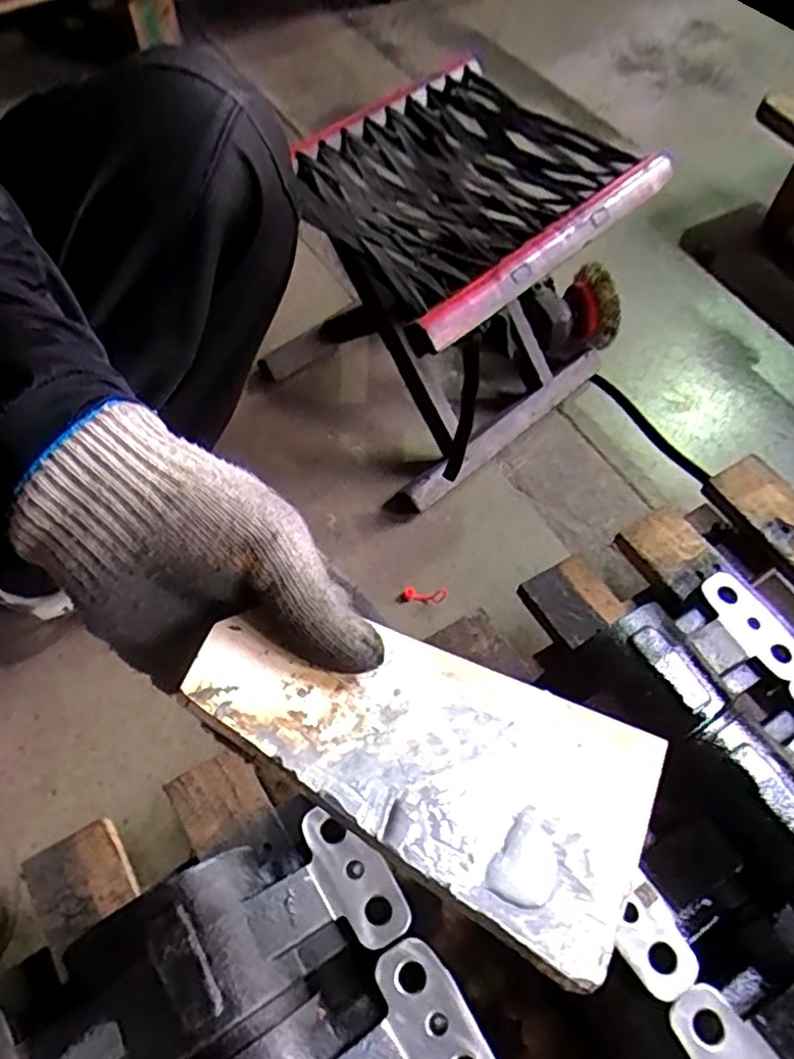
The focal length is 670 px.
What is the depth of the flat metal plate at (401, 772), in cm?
26.6
